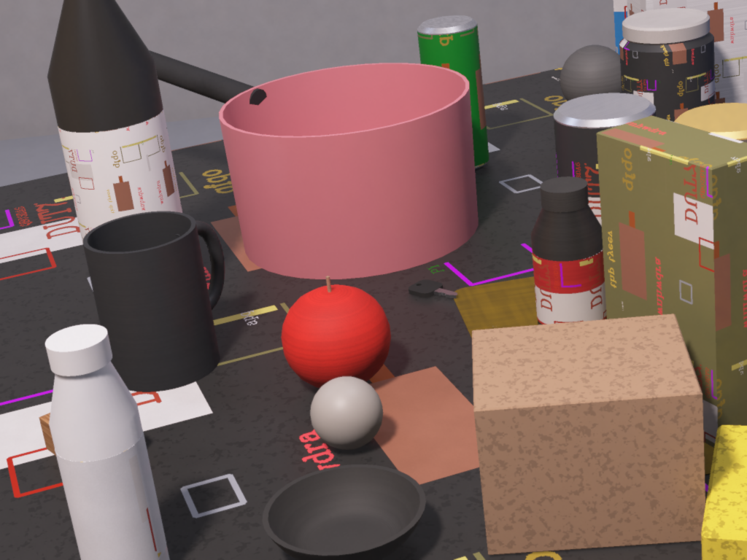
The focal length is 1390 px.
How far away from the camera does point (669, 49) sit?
1195 mm

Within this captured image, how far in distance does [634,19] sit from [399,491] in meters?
0.638

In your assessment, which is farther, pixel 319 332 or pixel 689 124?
pixel 689 124

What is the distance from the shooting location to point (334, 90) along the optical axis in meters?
1.199

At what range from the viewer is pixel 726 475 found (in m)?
0.701

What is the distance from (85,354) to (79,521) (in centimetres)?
9.2

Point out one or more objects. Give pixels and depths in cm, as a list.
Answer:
- box (681, 247): 74.5 cm
- key (430, 289): 101.1 cm

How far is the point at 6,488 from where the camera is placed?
32.55 inches

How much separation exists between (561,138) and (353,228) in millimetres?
168

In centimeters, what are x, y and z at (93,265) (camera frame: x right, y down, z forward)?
(-18.2, -1.0, 90.0)

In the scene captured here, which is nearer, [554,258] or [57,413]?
[57,413]

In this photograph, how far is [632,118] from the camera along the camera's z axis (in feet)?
3.242

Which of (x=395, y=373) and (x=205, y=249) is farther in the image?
(x=205, y=249)

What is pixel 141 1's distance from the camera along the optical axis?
3.878 meters

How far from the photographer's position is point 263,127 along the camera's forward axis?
1176 millimetres

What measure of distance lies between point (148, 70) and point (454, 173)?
24.8 centimetres

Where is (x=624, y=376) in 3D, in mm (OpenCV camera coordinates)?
(123, 48, 685)

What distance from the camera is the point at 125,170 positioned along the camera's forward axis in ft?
3.205
